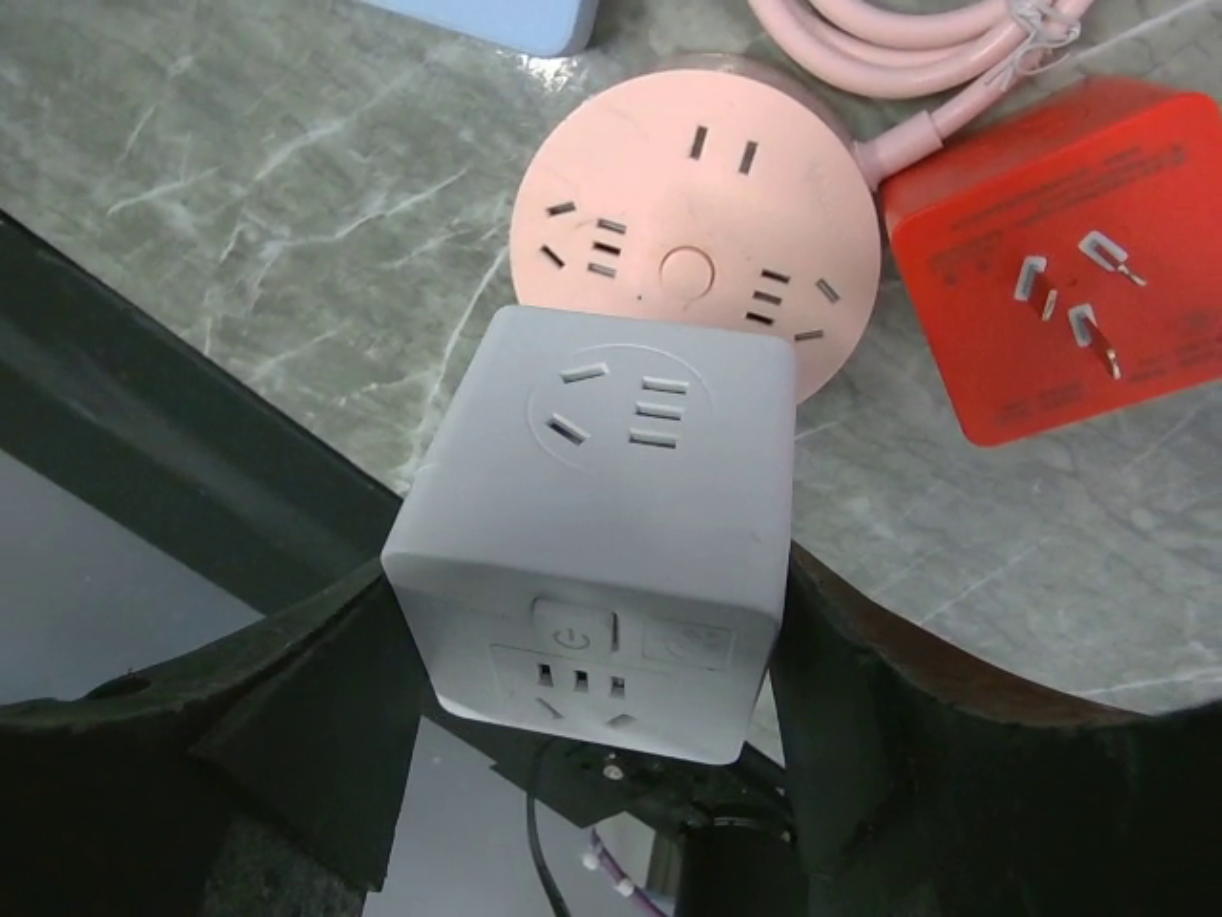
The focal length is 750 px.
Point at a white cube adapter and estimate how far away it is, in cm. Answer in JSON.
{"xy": [587, 553], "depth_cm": 10.7}
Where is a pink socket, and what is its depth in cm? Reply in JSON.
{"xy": [694, 195], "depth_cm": 19.0}
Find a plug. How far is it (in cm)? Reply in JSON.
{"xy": [1054, 239], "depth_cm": 15.1}
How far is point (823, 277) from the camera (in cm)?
19.5
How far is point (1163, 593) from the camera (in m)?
0.261
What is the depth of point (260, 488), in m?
0.320
